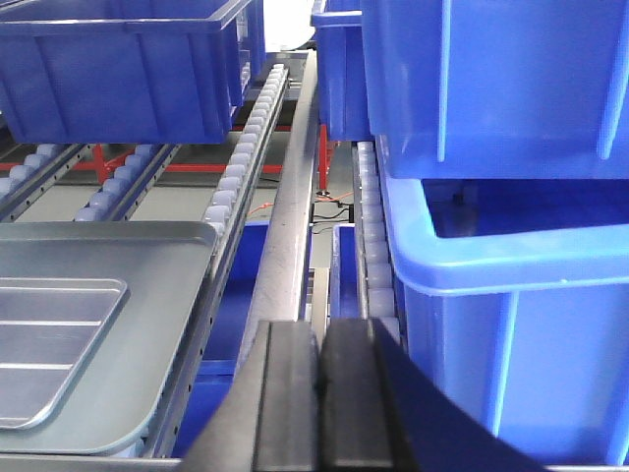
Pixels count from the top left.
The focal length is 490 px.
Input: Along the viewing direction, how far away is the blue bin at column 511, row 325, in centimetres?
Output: Around 21.1 centimetres.
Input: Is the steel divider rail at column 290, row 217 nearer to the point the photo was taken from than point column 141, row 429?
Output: No
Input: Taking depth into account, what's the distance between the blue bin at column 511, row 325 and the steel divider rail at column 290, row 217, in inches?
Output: I get 11.4 inches.
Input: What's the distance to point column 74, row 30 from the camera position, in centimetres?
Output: It's roughly 61.0 centimetres from the lens.
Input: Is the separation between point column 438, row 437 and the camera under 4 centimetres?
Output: No
